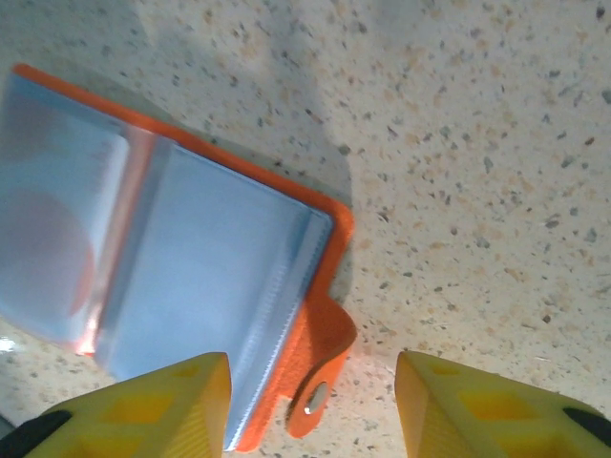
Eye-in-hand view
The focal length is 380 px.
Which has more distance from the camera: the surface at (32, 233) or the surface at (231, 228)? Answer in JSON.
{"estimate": "surface at (32, 233)"}

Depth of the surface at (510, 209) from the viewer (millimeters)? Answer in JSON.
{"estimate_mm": 105}

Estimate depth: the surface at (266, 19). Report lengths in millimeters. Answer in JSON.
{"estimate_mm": 122}

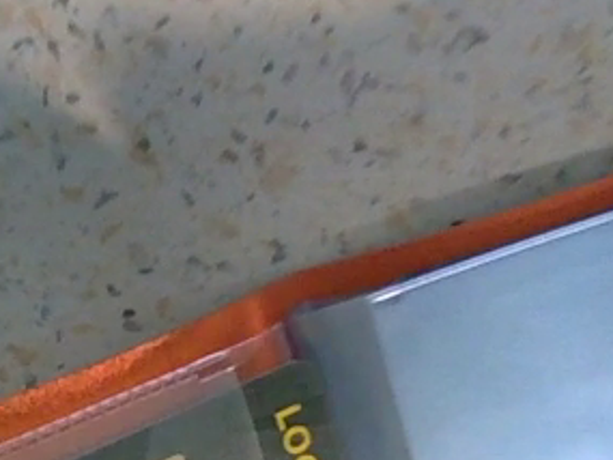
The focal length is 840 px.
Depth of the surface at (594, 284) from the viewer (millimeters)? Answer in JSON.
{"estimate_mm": 133}

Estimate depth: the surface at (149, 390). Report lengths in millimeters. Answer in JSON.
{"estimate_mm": 116}

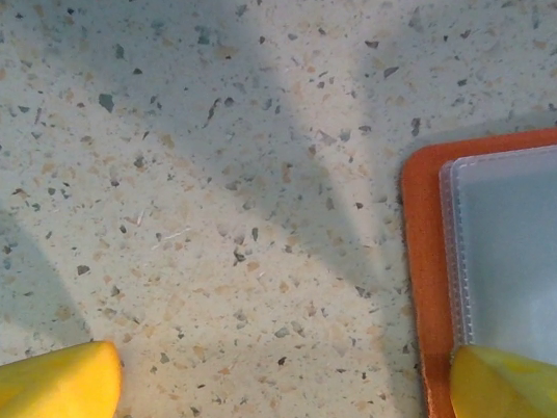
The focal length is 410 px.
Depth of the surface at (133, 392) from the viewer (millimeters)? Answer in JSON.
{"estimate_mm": 97}

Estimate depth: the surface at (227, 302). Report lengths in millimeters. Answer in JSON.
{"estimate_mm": 97}

